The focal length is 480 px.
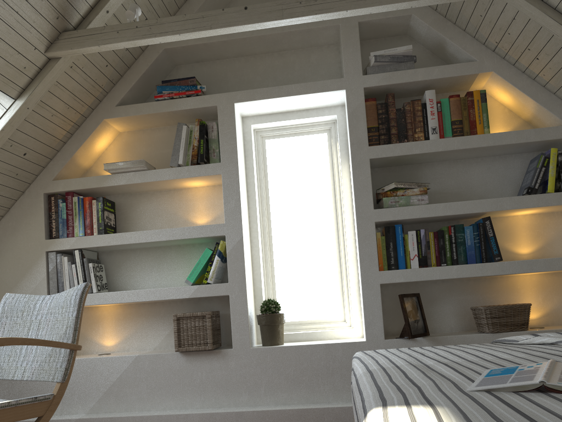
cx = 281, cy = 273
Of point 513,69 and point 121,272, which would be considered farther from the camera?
point 121,272

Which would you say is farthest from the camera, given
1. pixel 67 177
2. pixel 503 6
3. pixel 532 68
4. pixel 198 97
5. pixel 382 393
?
pixel 67 177

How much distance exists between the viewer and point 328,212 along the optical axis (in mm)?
2889

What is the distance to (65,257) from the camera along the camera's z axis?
8.89ft

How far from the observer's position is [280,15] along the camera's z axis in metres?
2.06

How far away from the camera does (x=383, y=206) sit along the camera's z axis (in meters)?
2.53

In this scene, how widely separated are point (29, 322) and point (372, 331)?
1560 mm

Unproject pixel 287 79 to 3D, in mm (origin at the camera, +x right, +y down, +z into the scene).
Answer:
(37, -1124, 2801)

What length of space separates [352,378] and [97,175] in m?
2.10

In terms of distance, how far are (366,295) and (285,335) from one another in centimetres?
54

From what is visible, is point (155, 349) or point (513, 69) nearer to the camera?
point (513, 69)

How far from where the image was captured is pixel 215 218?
2808 millimetres

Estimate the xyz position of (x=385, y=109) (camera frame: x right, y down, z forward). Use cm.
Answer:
(55, -87, 254)

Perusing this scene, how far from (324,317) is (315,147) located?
40.4 inches

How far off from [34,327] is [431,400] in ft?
4.71

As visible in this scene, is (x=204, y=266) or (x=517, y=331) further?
(x=204, y=266)

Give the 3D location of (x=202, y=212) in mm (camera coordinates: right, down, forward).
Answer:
(-460, -356, 2822)

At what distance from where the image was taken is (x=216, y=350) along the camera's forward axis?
2.56 metres

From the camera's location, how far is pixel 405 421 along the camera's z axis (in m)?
0.83

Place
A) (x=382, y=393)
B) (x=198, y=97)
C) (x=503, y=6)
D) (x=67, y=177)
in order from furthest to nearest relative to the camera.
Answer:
(x=67, y=177) → (x=198, y=97) → (x=503, y=6) → (x=382, y=393)

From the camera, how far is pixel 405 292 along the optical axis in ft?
8.70

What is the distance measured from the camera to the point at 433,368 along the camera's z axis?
53.0 inches

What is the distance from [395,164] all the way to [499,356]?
147 centimetres
